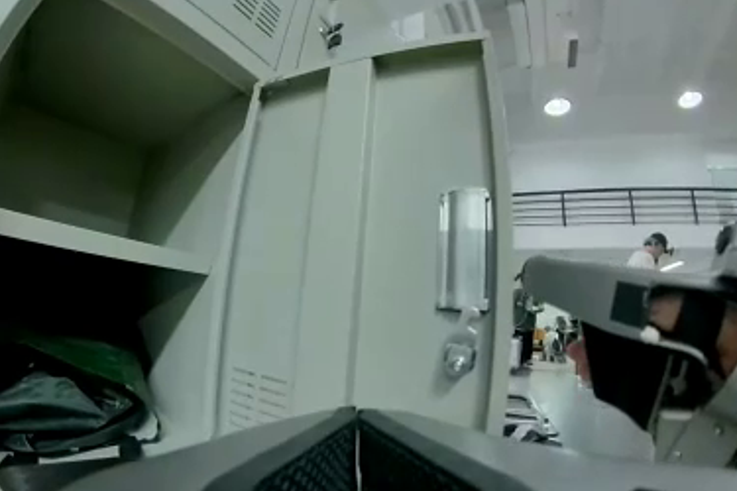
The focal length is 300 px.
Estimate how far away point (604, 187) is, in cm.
451.9
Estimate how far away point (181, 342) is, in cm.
33.4
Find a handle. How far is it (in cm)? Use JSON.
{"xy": [464, 256], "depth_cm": 20.2}
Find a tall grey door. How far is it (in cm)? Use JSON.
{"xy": [415, 244], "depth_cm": 22.1}
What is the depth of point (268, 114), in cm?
31.4
